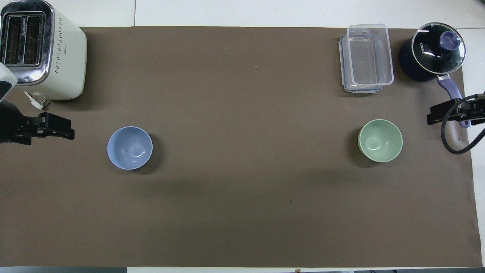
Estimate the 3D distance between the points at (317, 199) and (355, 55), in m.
0.502
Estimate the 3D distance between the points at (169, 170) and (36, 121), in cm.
44.3
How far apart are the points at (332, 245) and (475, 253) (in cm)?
44.6
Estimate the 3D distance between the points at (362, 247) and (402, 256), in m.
0.128
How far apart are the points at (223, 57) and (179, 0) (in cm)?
26.3
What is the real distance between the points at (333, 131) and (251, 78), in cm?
32.7
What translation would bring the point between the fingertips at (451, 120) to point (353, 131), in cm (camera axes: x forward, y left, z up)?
31.5, 6.9, -1.8
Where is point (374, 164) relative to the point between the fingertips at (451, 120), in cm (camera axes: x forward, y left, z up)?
30.5, 0.6, -12.5
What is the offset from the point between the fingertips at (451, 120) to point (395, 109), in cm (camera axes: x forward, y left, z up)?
33.1, -7.9, 5.9
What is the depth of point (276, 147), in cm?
85.0
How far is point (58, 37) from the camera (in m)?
0.740
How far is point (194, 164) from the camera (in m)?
0.846
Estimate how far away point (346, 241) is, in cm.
81.8
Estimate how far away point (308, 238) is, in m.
0.821
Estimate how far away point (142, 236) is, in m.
0.820
